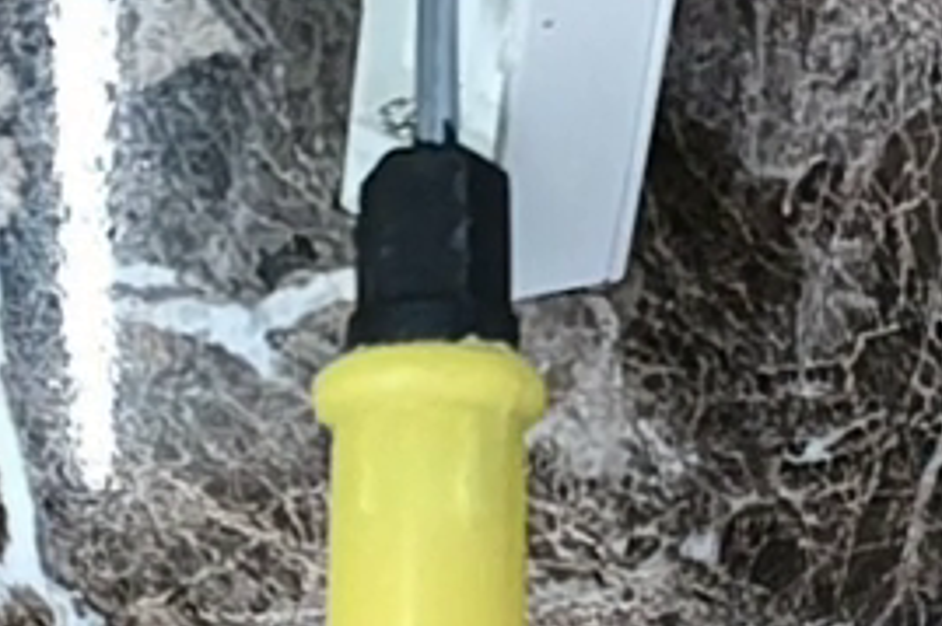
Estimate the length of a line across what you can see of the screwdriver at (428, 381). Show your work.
Physical size ~ 1.7 cm
Edges: (321, 380), (542, 383)
Size in the image = sqrt((542 - 321)**2 + (383 - 380)**2) = 221 px
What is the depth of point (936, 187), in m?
0.148
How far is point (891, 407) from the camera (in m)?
0.153
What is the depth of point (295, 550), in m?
0.165
